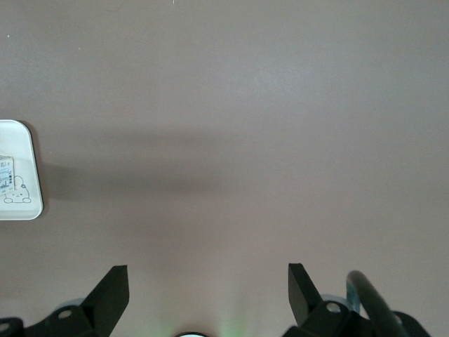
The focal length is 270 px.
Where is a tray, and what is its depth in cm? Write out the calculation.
Location: (17, 140)
Edge pixels: (21, 123), (21, 220)
Span in the image = 220 - 123 = 97 px
Real span ≈ 21.8 cm
Depth = focal length × real span / span in the image = 270 × 21.8 / 97 = 60.7 cm
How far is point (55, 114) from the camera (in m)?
0.554
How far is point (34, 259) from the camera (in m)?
0.636
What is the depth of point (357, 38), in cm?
51.6
